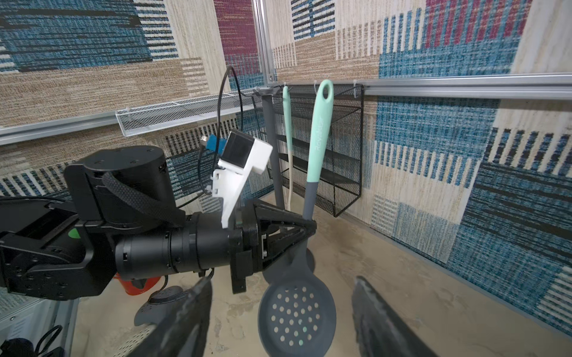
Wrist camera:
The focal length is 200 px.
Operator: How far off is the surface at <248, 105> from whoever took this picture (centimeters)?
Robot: ~70.4 cm.
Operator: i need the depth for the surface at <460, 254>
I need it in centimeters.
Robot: ~46.4 cm.
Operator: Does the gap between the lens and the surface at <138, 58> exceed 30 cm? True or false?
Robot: True.
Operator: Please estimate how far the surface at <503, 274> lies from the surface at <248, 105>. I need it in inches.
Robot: ~30.2 in.
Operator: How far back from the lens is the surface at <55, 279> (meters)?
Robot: ~0.172 m.
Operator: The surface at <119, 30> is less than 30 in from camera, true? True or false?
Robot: True.
